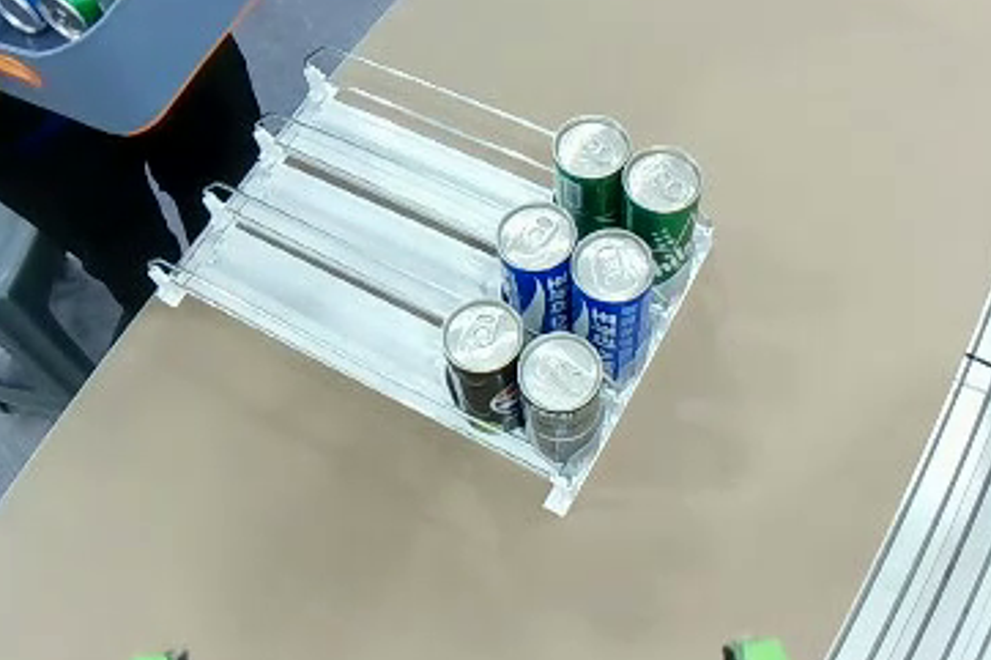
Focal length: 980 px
### To push the green can at pixel [661, 179] away from the dark can at pixel [485, 335], should I put my hand on the left or right side of the green can at pixel [661, 179], as seen from the camera?
Left

### Camera's view: is leftward or rightward the way to push the green can at pixel [661, 179] so it ends up touching the dark can at pixel [485, 335]?
Leftward

